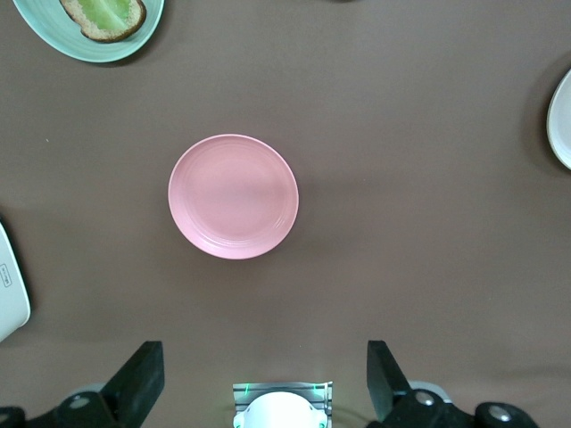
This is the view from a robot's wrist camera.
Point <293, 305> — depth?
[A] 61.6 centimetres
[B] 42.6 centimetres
A
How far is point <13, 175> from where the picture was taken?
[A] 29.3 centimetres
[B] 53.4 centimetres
B
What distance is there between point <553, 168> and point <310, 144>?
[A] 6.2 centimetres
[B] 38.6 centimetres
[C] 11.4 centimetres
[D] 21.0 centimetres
B
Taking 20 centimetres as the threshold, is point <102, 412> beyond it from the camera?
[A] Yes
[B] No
B
